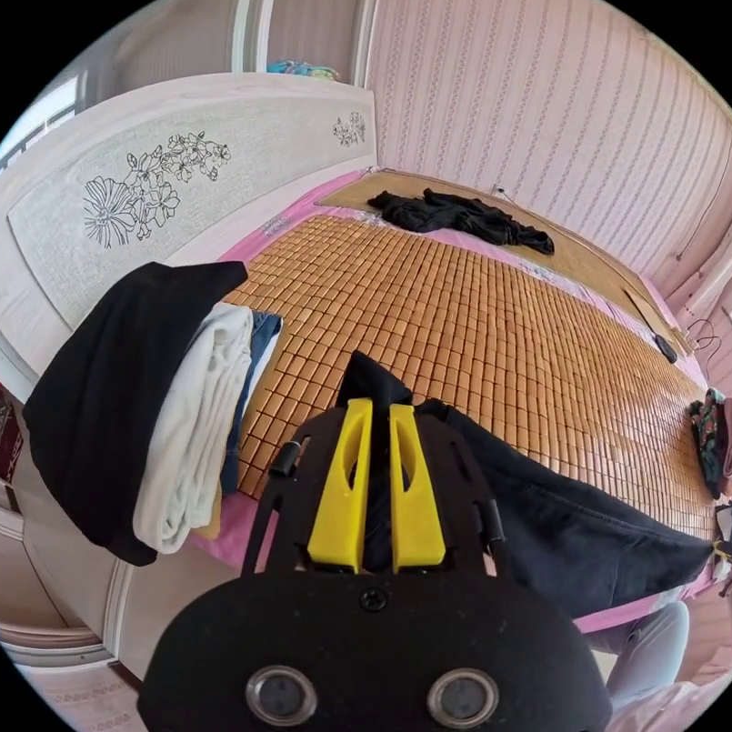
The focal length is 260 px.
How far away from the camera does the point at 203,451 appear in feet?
0.82

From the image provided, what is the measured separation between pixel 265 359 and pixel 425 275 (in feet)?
1.57

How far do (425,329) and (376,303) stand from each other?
130 mm

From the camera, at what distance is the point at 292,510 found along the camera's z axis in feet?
0.22

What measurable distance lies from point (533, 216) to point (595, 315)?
105.5 centimetres

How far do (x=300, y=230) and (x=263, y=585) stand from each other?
94.2 cm

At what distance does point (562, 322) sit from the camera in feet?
2.07

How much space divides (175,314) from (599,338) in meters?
1.02

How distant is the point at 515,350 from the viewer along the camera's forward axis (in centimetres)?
52.9

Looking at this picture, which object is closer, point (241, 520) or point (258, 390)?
point (241, 520)

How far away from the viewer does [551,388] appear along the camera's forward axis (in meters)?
0.47

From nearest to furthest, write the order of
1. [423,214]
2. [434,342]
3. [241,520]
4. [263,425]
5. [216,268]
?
[216,268], [241,520], [263,425], [434,342], [423,214]

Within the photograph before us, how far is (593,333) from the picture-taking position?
2.054 feet

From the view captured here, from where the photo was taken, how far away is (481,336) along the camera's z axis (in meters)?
0.54

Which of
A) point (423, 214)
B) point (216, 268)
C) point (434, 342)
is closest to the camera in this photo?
point (216, 268)

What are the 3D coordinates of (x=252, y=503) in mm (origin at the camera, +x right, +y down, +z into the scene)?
(-167, 191, 314)

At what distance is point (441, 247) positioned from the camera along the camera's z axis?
0.80 metres

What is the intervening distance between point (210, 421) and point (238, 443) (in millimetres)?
88

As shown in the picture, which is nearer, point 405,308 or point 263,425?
point 263,425

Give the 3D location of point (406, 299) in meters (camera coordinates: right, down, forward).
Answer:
(0.093, -0.159, 0.599)

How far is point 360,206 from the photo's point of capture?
98.3 cm

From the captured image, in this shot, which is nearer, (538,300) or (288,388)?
(288,388)

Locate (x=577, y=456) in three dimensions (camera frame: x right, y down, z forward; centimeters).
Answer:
(42.0, 16.6, 37.6)
